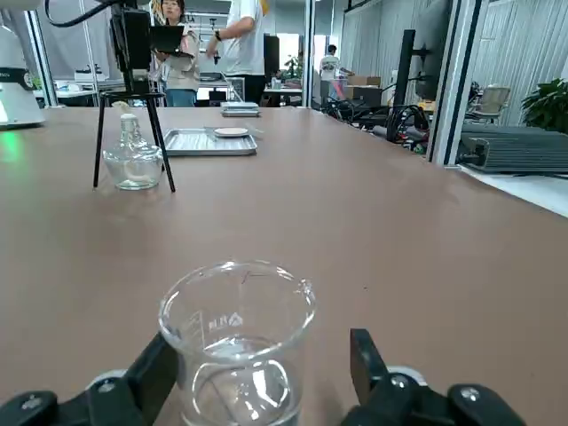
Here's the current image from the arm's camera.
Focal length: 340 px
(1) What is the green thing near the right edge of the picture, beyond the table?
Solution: A leafy plant
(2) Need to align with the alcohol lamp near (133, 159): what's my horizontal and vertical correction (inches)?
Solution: 7.7 inches left; 3.6 inches up
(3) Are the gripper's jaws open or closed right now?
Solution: The gripper is open, with its two black jaws spread apart.
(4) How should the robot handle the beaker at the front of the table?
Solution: Grip it gently around its sides and keep it upright, because it is clear and looks like fragile glass.
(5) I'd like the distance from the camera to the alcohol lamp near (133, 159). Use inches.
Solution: About 18.0 inches
